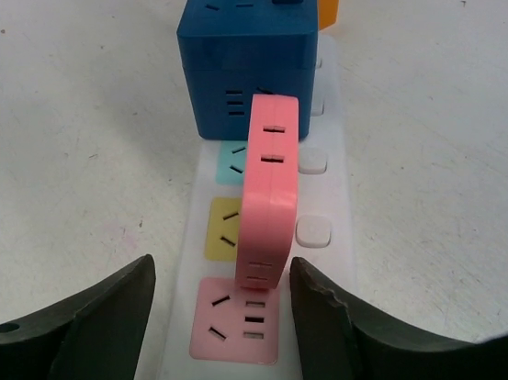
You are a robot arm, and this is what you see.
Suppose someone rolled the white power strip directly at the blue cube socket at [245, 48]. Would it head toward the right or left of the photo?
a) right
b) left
b
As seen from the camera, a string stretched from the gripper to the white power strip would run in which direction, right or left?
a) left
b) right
b
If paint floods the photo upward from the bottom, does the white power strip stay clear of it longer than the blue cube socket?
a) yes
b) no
b
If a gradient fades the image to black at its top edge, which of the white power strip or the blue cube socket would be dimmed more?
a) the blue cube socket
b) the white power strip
a
